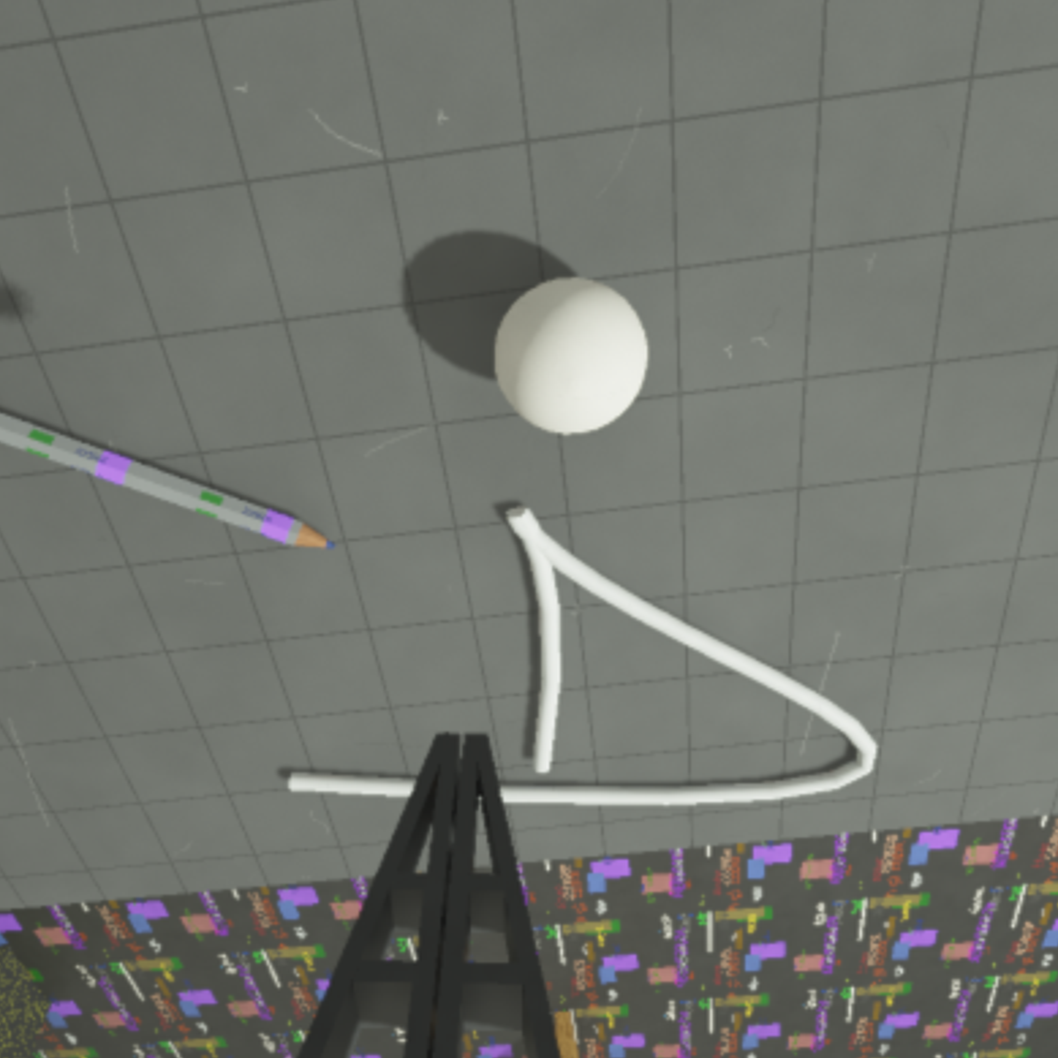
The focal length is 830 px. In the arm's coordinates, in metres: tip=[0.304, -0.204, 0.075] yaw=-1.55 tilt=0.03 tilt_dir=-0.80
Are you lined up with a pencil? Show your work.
Pencil: pixel (91, 458)
Going straight down, the gripper lands at: (481, 440)
Offset right in the image ≈ -0.116 m
Offset up in the image ≈ -0.002 m
Image right, in the arm's axes = (cos(yaw), sin(yaw)) = (cos(-1.55), sin(-1.55)) = (0.021, -1.000)
Image up, in the arm's axes = (-sin(yaw), cos(yaw)) = (1.000, 0.021)
Move = offset right · image right + offset up · image up = -0.116 · (0.021, -1.000) + (-0.002) · (1.000, 0.021) = (-0.004, 0.116) m
Target = tip + move = (0.304, -0.204) + (-0.004, 0.116) = (0.300, -0.088) m
Distance to move = √((-0.004)² + 0.116²) = 0.116 m
Lined up (within 0.02 m)? 0.116 ≥ 0.02, so no
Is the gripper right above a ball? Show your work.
Ball: pixel (569, 354)
Going straight down, the gripper lands at: (481, 440)
Offset right in the image ≈ 0.023 m
Offset up in the image ≈ 0.040 m
Image right, in the arm's axes = (cos(yaw), sin(yaw)) = (cos(-1.55), sin(-1.55)) = (0.021, -1.000)
Image up, in the arm's axes = (-sin(yaw), cos(yaw)) = (1.000, 0.021)
Move = offset right · image right + offset up · image up = 0.023 · (0.021, -1.000) + 0.040 · (1.000, 0.021) = (0.040, -0.022) m
Target = tip + move = (0.304, -0.204) + (0.040, -0.022) = (0.344, -0.226) m
Distance to move = √(0.040² + (-0.022)²) = 0.046 m
Lined up (within 0.02 m)? 0.046 ≥ 0.02, so no
